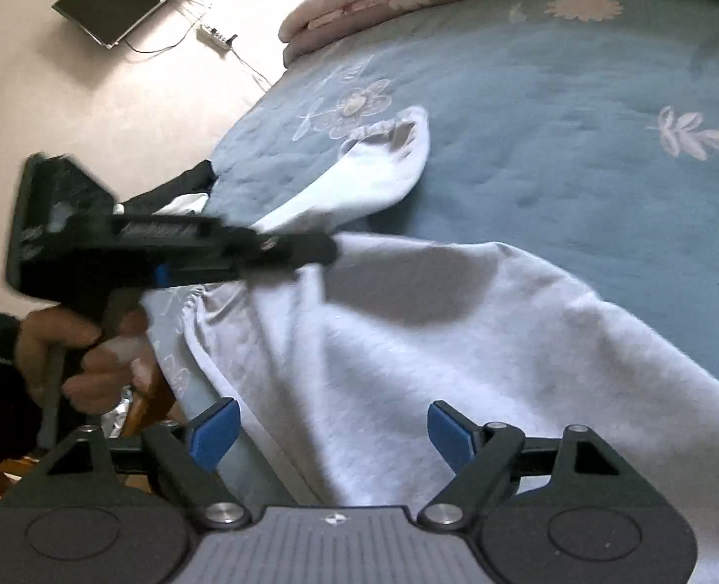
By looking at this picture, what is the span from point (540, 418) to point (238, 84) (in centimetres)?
190.9

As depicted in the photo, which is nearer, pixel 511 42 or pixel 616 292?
pixel 616 292

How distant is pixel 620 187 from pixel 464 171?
13.2 cm

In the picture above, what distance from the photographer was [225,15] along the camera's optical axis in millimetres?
1335

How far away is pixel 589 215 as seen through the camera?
21.9 cm

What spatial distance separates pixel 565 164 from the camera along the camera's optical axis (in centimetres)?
24.5

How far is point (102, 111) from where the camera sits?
1.185 meters

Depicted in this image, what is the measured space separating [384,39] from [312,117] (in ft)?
0.632

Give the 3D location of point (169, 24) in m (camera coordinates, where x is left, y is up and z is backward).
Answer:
(0.824, 1.247, -1.194)

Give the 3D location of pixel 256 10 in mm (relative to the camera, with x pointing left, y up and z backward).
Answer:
(482, 1436, -1418)

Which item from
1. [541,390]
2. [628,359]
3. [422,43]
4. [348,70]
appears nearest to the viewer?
[628,359]

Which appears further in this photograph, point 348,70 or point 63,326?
point 348,70

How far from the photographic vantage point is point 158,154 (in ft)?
4.752

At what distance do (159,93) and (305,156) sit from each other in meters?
1.422

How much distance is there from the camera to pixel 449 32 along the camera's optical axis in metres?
0.406

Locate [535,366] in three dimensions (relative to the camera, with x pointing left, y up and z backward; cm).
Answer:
(-8.5, -3.4, -16.2)

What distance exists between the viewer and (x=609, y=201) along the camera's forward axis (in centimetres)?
21.3

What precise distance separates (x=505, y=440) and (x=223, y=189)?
1.832ft

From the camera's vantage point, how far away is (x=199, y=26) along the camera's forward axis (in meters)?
1.292

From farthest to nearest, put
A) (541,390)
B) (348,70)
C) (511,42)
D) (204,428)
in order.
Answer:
(348,70)
(511,42)
(541,390)
(204,428)

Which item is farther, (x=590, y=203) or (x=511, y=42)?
(x=511, y=42)

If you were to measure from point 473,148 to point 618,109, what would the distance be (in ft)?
0.472

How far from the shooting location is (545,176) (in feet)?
0.822
